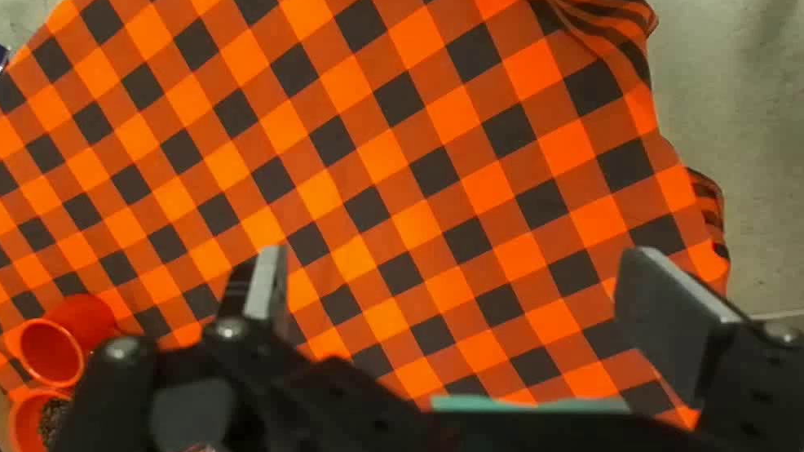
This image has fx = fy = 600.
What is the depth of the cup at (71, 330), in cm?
71.2
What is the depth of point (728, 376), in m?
0.096
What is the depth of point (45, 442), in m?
0.838
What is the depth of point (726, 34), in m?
1.143
